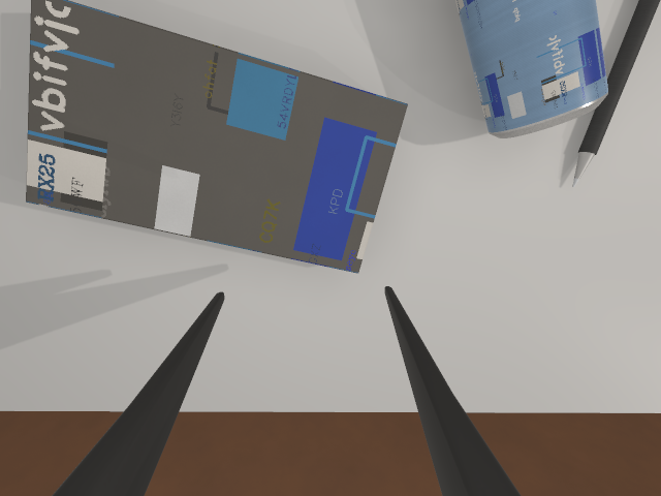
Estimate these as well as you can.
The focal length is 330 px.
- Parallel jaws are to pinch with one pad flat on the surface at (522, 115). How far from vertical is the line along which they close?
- 54°
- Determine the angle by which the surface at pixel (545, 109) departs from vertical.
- 56°
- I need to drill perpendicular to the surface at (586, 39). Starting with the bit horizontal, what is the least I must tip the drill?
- 77°
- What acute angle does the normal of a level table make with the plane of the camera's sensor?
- 73°
